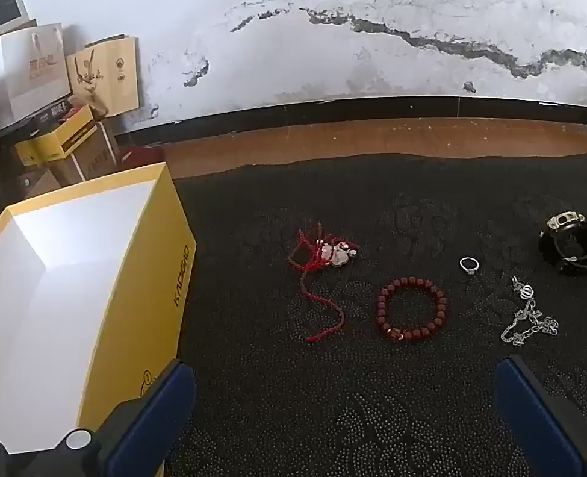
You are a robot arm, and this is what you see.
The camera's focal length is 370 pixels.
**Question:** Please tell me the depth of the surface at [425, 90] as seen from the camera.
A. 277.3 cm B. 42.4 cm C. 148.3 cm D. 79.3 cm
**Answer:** C

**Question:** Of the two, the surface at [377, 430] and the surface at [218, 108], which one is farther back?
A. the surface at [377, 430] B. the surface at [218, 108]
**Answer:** B

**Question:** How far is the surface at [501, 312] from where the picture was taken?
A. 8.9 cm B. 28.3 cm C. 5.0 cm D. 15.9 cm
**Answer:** B

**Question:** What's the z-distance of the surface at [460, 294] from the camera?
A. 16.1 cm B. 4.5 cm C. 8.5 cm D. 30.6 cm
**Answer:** D

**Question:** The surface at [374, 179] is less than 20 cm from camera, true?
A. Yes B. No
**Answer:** B

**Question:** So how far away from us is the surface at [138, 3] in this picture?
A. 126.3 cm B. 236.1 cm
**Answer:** A

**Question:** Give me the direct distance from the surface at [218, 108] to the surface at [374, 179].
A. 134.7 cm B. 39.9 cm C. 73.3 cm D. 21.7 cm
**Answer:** A

